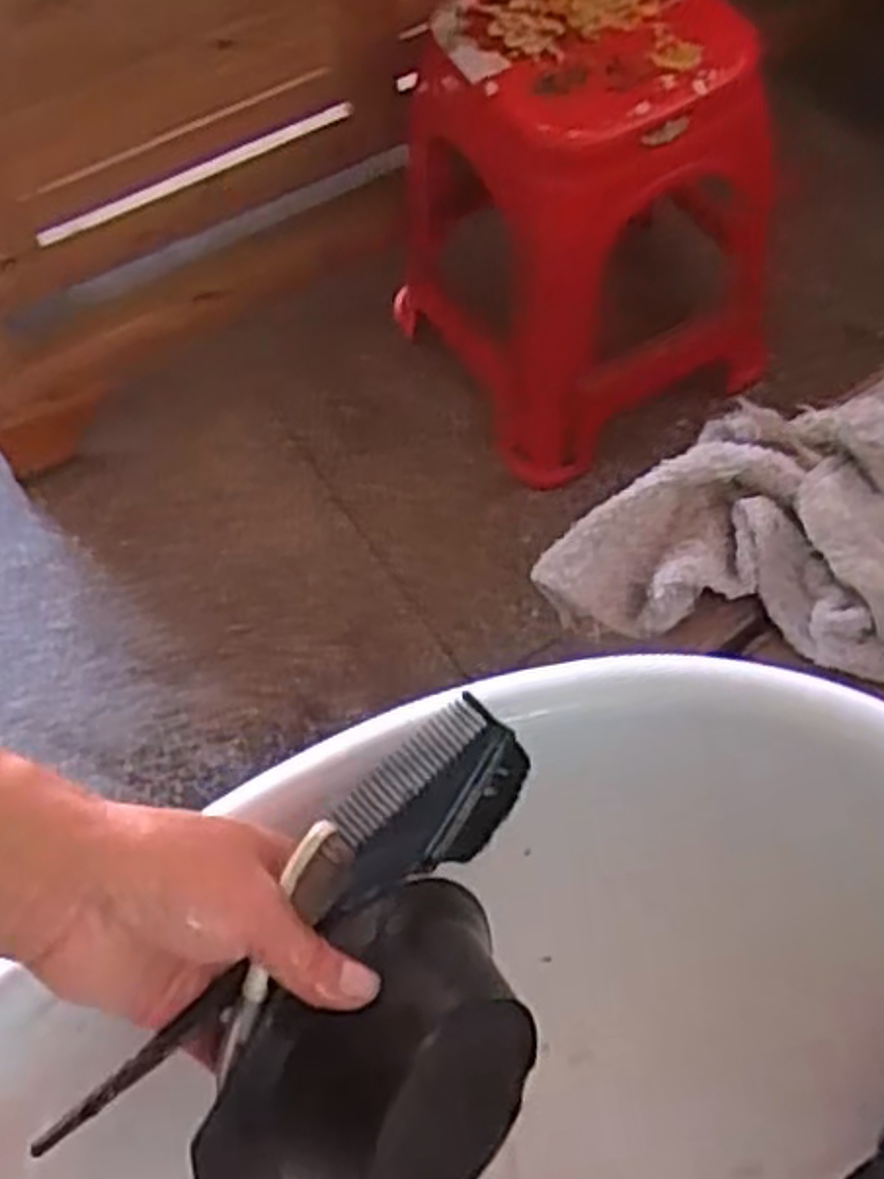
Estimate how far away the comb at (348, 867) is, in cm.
40.1
